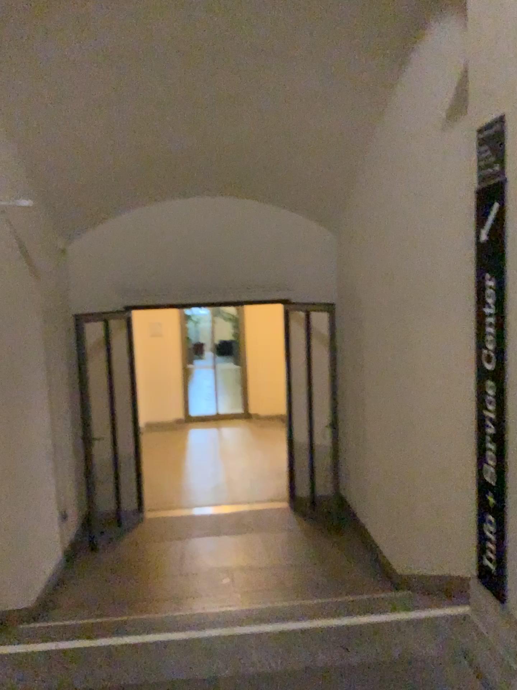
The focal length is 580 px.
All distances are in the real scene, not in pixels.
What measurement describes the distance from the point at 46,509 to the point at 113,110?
315cm

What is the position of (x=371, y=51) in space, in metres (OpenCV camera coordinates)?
(0.74, -1.94, 3.86)

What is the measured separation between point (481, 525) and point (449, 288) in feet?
4.93

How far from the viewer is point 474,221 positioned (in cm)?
215

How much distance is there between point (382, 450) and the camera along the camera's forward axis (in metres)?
4.78

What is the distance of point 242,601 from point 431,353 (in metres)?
2.36

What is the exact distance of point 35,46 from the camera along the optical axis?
3699mm

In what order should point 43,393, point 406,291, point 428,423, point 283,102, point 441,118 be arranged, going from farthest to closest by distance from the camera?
point 43,393, point 283,102, point 406,291, point 428,423, point 441,118

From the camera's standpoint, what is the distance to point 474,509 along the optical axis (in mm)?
3104

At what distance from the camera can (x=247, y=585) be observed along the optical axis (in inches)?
183

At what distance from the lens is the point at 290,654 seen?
244 cm

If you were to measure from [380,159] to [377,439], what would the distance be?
2283 mm

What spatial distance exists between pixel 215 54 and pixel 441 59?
5.47 ft

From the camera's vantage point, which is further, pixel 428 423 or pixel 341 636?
pixel 428 423

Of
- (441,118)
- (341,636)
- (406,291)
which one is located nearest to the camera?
(341,636)

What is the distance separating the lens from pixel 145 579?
4777 millimetres

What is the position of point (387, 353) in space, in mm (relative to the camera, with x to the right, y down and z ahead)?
(988, 78, 4473)

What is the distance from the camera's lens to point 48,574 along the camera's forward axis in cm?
453

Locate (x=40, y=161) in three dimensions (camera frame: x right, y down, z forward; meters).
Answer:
(-1.71, -1.42, 4.54)

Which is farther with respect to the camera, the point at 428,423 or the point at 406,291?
the point at 406,291

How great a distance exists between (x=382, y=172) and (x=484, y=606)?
3122 millimetres

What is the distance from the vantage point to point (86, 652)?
254 centimetres

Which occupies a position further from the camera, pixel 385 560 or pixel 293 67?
pixel 385 560
